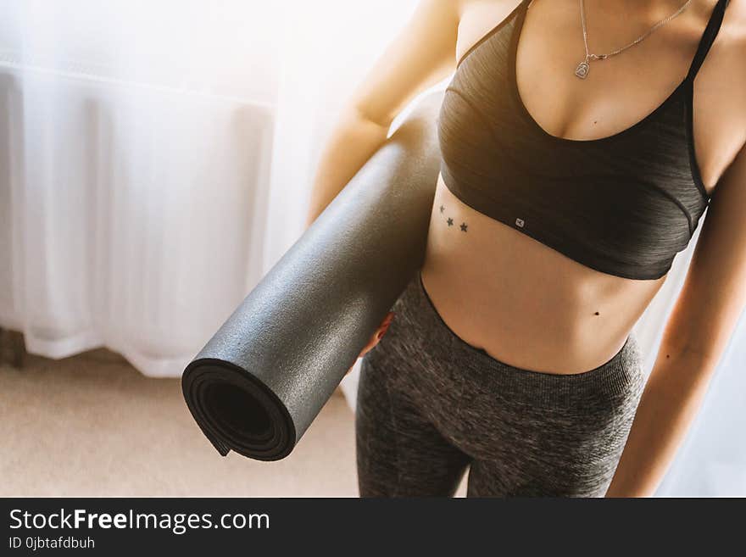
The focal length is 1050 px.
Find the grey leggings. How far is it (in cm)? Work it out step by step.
Pixel: (485, 414)
Endpoints: (358, 399), (627, 432)
Apparent size = sqrt((627 - 358)^2 + (432 - 399)^2) = 271 px
Real size: about 35.3 cm
Depth = focal length * real size / apparent size = 1050 * 35.3 / 271 = 136.8 cm
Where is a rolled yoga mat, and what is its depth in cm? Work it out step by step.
Pixel: (319, 301)
Endpoints: (217, 448), (441, 92)
Apparent size = sqrt((441 - 217)^2 + (448 - 92)^2) = 421 px
Real size: about 47.0 cm
Depth = focal length * real size / apparent size = 1050 * 47.0 / 421 = 117.2 cm
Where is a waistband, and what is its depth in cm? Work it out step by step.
Pixel: (514, 375)
Endpoints: (404, 316), (638, 386)
Apparent size = sqrt((638 - 404)^2 + (386 - 316)^2) = 244 px
Real size: about 31.1 cm
Depth = focal length * real size / apparent size = 1050 * 31.1 / 244 = 133.8 cm
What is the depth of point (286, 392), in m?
1.096
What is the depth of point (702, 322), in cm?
123.3
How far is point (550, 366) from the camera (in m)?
1.305
